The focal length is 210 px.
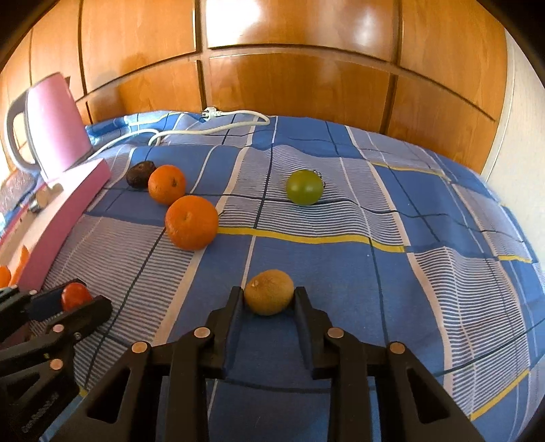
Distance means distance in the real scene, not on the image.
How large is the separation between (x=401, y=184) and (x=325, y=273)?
0.592 feet

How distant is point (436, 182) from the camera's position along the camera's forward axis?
0.229 m

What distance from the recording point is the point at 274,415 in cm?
7.3

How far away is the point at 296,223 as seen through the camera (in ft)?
0.560

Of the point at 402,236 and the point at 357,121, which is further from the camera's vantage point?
the point at 357,121

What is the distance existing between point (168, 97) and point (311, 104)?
1.039ft

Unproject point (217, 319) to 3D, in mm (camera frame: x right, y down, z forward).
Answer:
(-23, 38, 89)

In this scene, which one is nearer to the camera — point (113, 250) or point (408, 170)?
point (113, 250)

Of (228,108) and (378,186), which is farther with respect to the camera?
(228,108)

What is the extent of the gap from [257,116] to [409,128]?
0.336 metres

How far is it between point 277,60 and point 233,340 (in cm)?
43.9

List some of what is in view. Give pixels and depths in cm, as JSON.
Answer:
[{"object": "wooden cupboard doors", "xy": [307, 61], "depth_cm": 28.8}, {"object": "blue checked bedspread", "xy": [375, 272], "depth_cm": 13.5}]

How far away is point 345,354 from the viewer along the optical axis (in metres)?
0.064

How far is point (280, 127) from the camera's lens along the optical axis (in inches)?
12.28

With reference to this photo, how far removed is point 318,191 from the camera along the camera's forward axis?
17.6 cm

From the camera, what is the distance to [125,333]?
0.324 feet

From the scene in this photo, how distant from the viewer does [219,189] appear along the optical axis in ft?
0.668

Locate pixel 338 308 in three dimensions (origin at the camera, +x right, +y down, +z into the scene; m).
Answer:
(0.043, 0.044, 0.118)
